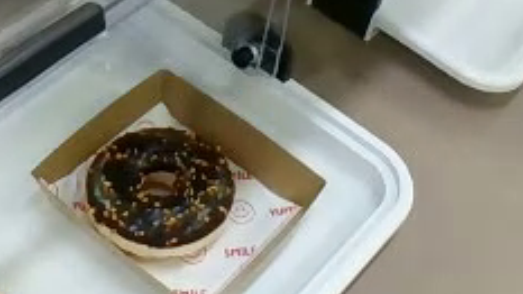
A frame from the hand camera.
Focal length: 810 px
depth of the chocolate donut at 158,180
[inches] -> About 20 inches.
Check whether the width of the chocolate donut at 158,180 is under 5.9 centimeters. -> no
